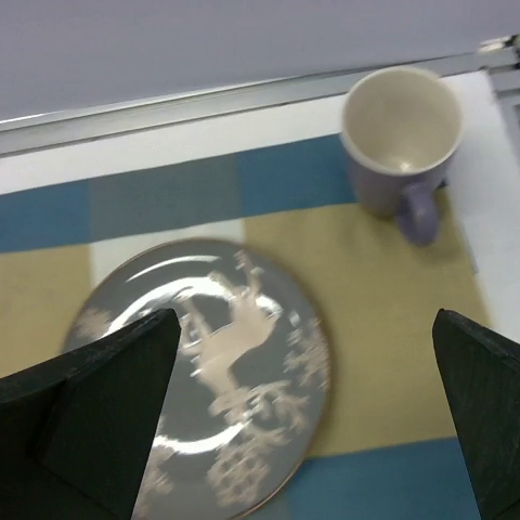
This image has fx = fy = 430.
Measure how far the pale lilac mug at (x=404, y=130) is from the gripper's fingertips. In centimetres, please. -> 20.1 cm
